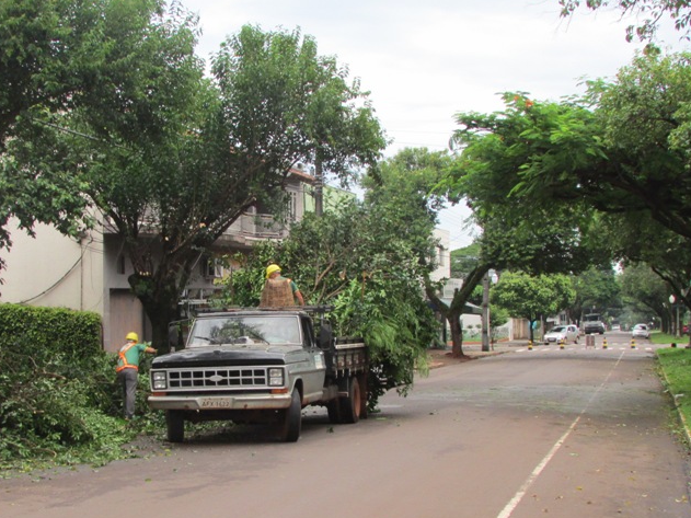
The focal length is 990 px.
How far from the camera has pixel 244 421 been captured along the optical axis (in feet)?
49.8

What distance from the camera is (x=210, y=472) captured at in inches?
467

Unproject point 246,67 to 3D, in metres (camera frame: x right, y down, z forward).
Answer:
(-2.45, -4.75, 24.73)

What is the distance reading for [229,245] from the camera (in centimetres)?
3687

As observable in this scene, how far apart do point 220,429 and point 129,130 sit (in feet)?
17.8

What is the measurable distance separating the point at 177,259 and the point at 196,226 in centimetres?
147

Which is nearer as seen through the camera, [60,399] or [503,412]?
[60,399]

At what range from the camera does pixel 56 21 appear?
12636 mm

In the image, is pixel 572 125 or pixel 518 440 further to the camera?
pixel 572 125

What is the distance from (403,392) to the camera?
20785 mm

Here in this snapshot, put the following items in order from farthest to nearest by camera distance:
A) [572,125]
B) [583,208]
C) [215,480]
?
[583,208] > [572,125] > [215,480]

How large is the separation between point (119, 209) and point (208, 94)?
4905 mm

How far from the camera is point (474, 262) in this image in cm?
6251

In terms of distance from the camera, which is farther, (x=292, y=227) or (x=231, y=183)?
(x=231, y=183)

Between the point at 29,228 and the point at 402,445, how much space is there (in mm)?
10201

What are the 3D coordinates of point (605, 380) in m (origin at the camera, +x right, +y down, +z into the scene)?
(8.10, 3.81, 31.57)

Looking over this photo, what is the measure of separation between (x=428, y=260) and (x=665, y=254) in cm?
1310

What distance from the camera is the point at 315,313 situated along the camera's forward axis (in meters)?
17.2

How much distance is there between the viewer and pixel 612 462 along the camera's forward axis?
43.6 feet

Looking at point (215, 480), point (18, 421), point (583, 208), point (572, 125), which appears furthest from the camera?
point (583, 208)

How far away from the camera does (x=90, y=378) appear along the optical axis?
1725cm

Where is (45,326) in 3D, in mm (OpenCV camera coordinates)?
(-8592, 1939, 27977)

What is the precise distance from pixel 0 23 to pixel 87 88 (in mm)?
1641
